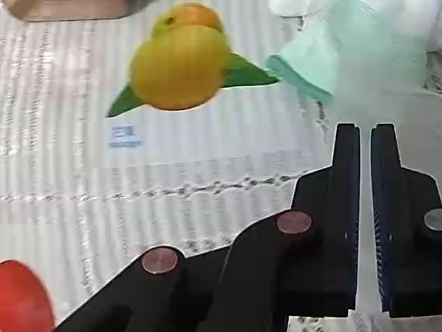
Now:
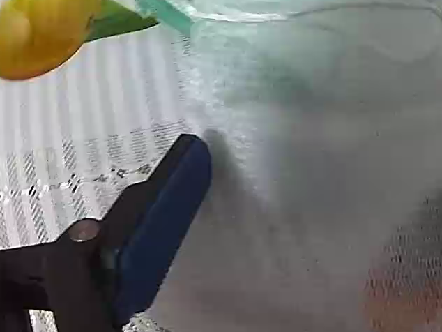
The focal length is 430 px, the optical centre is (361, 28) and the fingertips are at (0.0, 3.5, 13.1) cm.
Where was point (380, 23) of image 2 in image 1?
[432, 107]
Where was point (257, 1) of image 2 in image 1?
[356, 80]
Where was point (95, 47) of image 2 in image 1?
[230, 91]
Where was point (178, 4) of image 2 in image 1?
[301, 74]
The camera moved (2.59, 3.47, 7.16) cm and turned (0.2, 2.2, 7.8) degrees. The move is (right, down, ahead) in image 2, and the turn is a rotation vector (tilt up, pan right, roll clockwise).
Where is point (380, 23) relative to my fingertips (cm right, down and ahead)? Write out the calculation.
In image 1: (432, 107)
Lens distortion: small
With the camera's turn undone = (432, 107) rotated by (-0.2, -2.2, -7.8) degrees = (425, 99)
Disparity in y = 99 - 23 = 76 px
Pixels from centre = 99 - 28 = 71 px
Depth = (focal length × move down - pixels from centre × move ahead) / disparity = (430 × 3.47 - 71 × 7.16) / 76 = (1492.1 - 508.36) / 76 = 983.74 / 76 = 12.9 cm
Right of the camera = (x - centre x) × depth / focal length = (380 - 361) × 12.9 / 430 = 0.6 cm
Down from the camera = (y - centre y) × depth / focal length = (23 - 28) × 12.9 / 430 = -0.1 cm
From the fingertips = (right, down, depth) - fingertips = (0.6, -0.1, 12.9) - (0.0, 3.5, 13.1) = (0.6, -3.6, -0.2) cm
Between the fingers? no
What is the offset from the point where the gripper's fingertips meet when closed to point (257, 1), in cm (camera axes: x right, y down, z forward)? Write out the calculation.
In image 1: (356, 80)
Lens distortion: small
With the camera's turn undone = (356, 80) rotated by (-0.2, -2.2, -7.8) degrees = (347, 83)
Disparity in x = 347 - 257 = 90 px
Pixels from centre = 347 - 361 = -14 px
Depth = (focal length × move right - pixels from centre × move ahead) / disparity = (430 × 2.59 - (-14) × 7.16) / 90 = (1113.7 - (-100.24)) / 90 = 1213.94 / 90 = 13.5 cm
Right of the camera = (x - centre x) × depth / focal length = (257 - 361) × 13.5 / 430 = -3.3 cm
Down from the camera = (y - centre y) × depth / focal length = (1 - 28) × 13.5 / 430 = -0.8 cm
From the fingertips = (right, down, depth) - fingertips = (-3.3, -0.8, 13.5) - (0.0, 3.5, 13.1) = (-3.3, -4.3, 0.4) cm
Between the fingers? no
